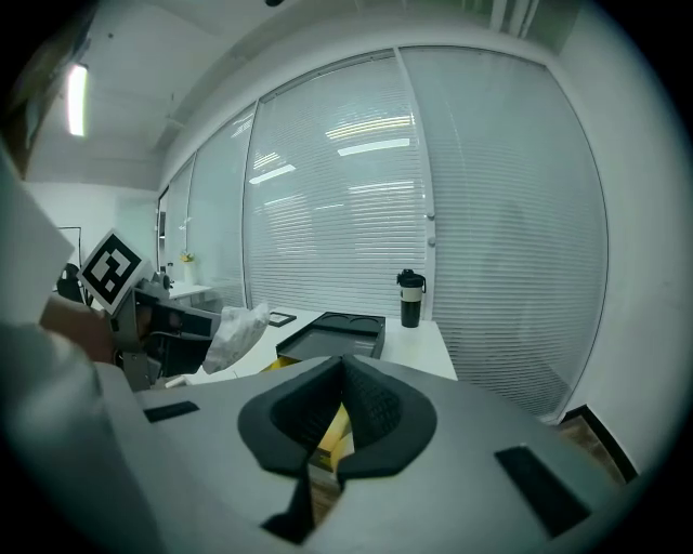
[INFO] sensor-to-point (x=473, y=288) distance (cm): 55.1
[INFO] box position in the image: (x=339, y=335)
